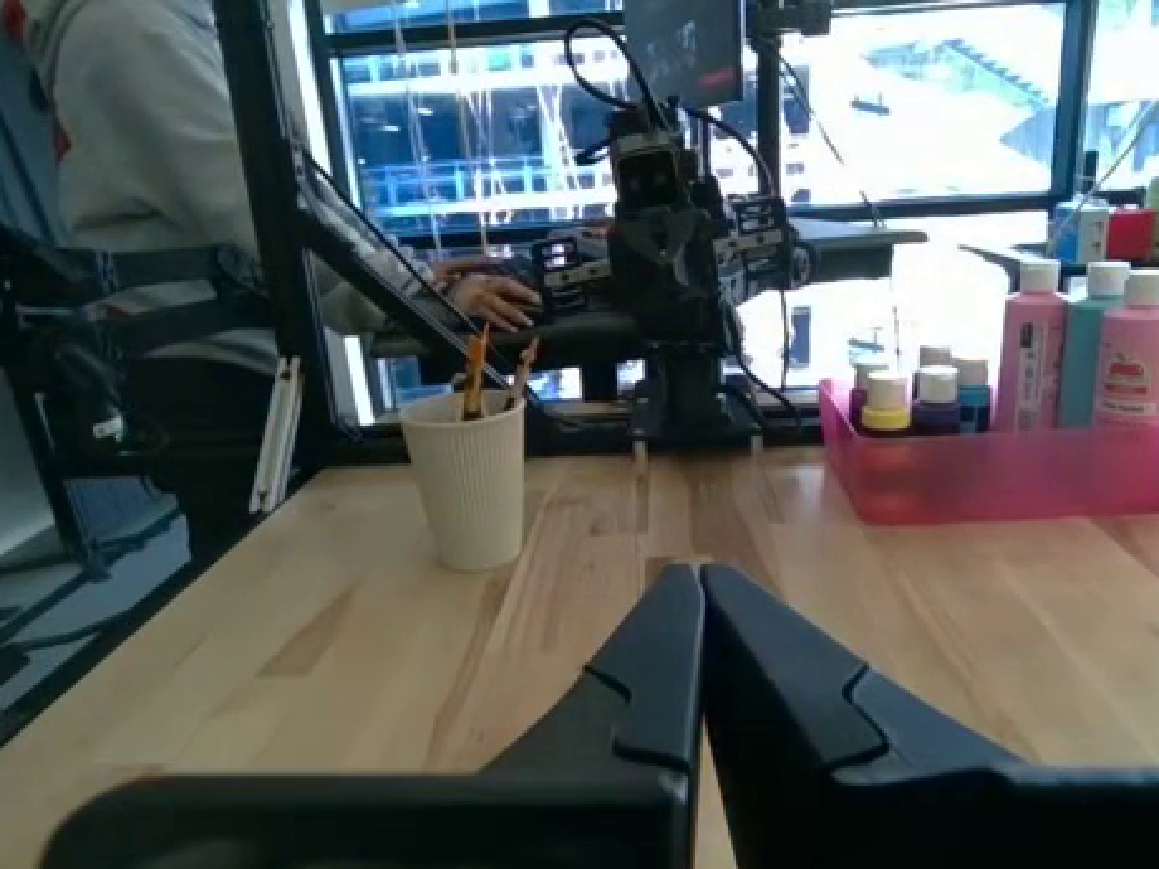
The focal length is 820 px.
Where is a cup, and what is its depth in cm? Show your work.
Position in the image: (469, 467)
Edge pixels: (416, 481), (522, 481)
Size in pixels = 522 - 416 = 106 px
True size ≈ 6.9 cm
Distance = focal length × true size / size in pixels = 820 × 6.9 / 106 = 53.4 cm
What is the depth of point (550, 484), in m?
0.70
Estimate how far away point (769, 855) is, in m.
0.07
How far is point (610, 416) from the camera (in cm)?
81.6
